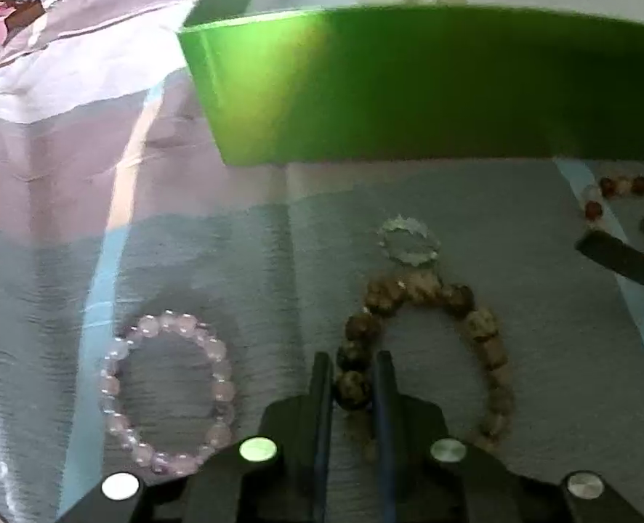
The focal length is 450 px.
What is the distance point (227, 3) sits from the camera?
0.622ft

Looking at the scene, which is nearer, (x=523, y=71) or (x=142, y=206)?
(x=523, y=71)

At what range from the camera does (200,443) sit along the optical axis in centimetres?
13.1

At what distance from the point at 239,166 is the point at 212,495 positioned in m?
0.159

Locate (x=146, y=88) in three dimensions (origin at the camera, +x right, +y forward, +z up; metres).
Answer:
(-0.115, 0.259, 0.111)

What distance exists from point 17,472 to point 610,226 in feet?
0.816

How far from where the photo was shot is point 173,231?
0.598 feet

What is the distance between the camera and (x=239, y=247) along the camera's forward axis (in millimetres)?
174

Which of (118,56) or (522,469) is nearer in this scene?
(522,469)

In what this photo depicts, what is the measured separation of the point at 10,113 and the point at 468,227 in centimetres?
33.8

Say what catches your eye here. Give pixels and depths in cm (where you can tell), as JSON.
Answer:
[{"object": "brown wooden bead bracelet", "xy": [484, 335]}, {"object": "clear crystal ring", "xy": [408, 241]}, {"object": "pink bead bracelet", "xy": [168, 379]}, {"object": "green box", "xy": [480, 96], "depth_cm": 15.8}]

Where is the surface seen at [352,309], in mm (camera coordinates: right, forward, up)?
(11, 153, -16)

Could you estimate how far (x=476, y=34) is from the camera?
0.136 m

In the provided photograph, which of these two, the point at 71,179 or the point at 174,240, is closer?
the point at 174,240

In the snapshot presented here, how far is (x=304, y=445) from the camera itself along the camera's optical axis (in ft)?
0.269

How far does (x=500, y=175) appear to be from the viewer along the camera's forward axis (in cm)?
17.9

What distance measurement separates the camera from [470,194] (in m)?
0.175

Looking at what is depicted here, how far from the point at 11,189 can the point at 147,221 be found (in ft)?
0.362
